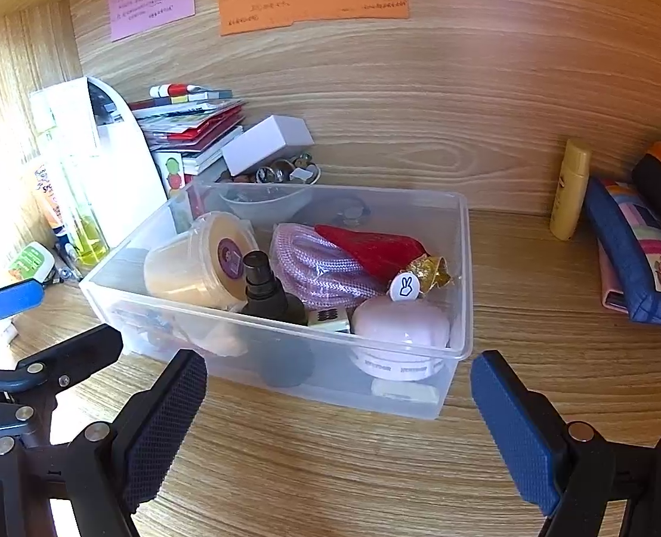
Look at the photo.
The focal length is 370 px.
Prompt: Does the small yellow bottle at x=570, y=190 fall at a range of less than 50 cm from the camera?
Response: yes

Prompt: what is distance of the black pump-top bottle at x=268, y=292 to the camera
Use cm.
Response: 19.8 cm

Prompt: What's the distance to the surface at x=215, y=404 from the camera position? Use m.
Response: 0.232 m

